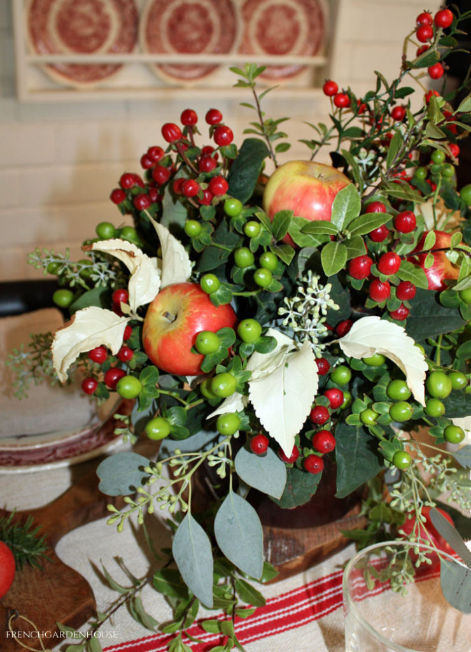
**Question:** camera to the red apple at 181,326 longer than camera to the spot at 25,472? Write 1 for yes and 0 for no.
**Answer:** 0

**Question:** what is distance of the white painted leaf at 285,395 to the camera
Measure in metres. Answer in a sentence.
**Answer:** It's 0.674 m away.

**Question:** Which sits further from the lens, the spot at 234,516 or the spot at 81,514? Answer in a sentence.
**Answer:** That would be the spot at 81,514.

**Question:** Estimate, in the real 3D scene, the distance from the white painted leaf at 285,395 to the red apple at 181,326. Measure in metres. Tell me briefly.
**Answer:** Somewhere around 0.106 m.

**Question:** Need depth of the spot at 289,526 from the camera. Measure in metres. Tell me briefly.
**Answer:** Depth: 0.847 m.

